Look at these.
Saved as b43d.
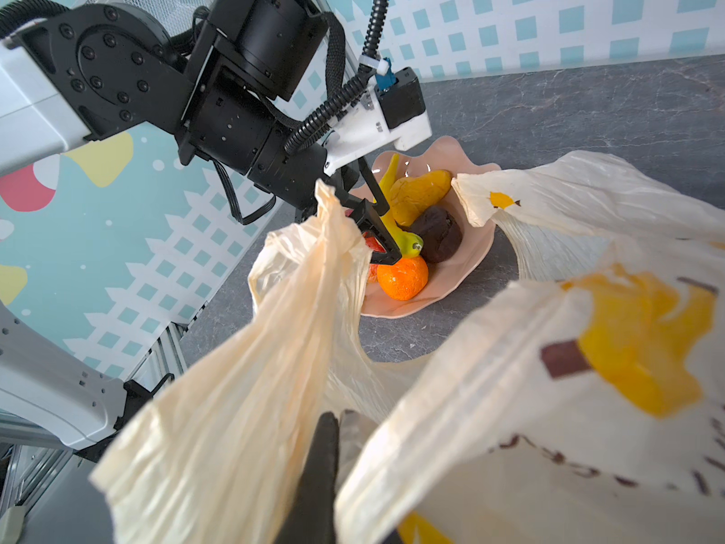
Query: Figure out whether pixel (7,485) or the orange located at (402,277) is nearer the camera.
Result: orange located at (402,277)
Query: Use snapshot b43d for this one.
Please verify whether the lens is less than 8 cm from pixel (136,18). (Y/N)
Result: N
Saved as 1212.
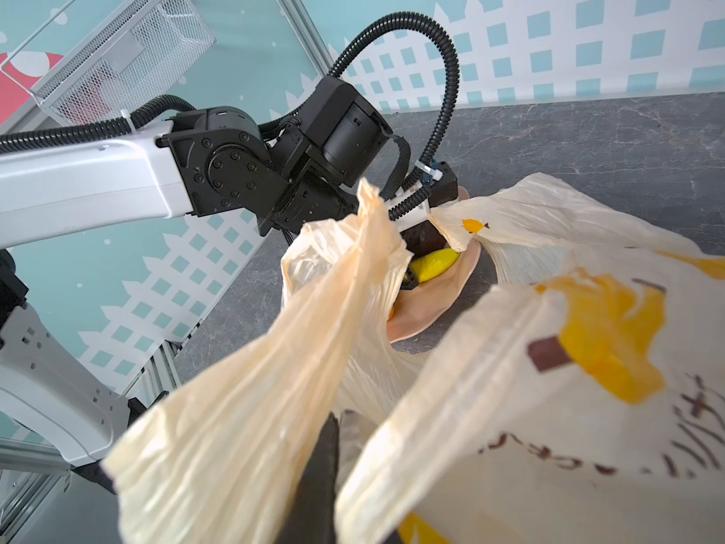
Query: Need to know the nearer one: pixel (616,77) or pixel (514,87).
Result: pixel (616,77)
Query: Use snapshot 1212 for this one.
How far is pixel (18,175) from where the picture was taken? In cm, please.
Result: 17.6
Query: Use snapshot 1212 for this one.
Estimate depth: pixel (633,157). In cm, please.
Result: 37.5
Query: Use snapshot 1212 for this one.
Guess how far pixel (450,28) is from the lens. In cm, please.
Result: 51.8
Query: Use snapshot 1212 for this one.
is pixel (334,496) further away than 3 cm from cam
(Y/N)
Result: Y
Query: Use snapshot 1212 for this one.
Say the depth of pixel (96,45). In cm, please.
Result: 44.1
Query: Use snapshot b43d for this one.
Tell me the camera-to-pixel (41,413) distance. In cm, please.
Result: 28.5
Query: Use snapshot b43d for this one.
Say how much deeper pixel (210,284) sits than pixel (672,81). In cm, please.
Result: 35.0
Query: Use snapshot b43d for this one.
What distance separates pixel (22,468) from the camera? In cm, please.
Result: 69.7
